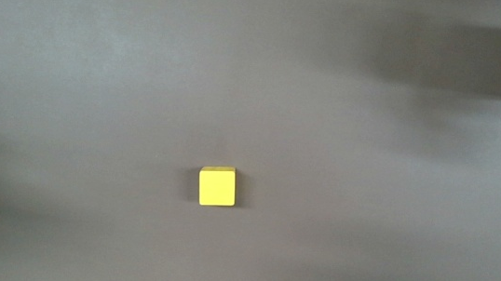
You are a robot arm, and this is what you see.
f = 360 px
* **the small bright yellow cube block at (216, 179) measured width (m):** 0.050
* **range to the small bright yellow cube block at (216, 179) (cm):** 50.5
